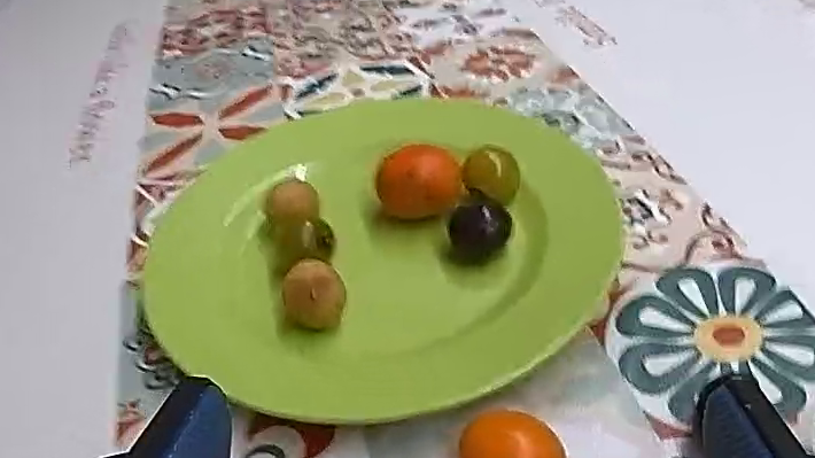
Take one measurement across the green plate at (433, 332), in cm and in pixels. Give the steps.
Physical size ≈ 21.1 cm
Edges: (149, 324), (616, 197)
Size in pixels = √((616 − 149)² + (324 − 197)²) = 484 px
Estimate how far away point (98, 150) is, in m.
0.43
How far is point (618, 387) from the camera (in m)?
0.26
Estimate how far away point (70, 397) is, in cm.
26.2
